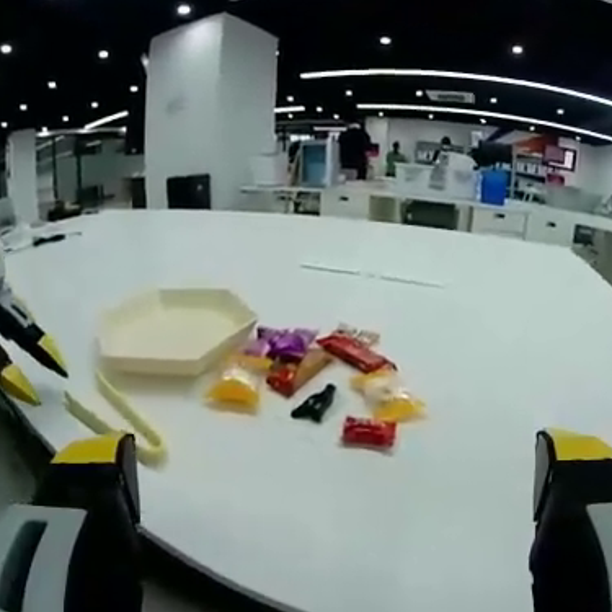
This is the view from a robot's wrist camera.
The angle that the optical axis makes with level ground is 24 degrees.
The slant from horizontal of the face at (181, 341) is 1 degree.
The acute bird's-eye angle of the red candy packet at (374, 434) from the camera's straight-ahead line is 73 degrees.
